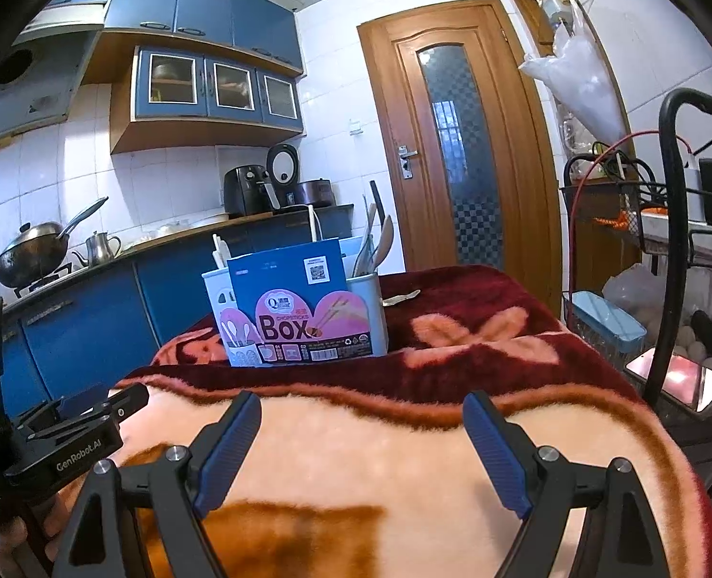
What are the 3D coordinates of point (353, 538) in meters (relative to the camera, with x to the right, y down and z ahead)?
(-0.002, 0.115, 0.100)

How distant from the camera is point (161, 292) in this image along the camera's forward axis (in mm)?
711

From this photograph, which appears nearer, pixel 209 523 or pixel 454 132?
pixel 209 523

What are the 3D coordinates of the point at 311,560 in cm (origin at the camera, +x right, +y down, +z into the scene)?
(-2.1, 12.2, 8.9)

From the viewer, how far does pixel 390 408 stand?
195 mm

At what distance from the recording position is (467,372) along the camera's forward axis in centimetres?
21.8

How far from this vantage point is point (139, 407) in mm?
156

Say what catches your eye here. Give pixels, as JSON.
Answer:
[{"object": "phone", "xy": [681, 380]}, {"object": "wire rack", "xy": [671, 279]}]

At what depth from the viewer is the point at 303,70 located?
1.483 meters

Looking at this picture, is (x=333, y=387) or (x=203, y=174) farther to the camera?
(x=203, y=174)

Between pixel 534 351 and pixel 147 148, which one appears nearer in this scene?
pixel 534 351

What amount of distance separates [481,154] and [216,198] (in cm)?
139.3

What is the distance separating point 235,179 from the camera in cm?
123.8

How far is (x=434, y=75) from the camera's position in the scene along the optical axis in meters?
1.200

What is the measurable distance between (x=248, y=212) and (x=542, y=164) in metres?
1.417

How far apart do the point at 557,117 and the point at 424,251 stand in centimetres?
101.4

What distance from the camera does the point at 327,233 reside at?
1479 mm

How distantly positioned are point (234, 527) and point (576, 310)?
547 mm
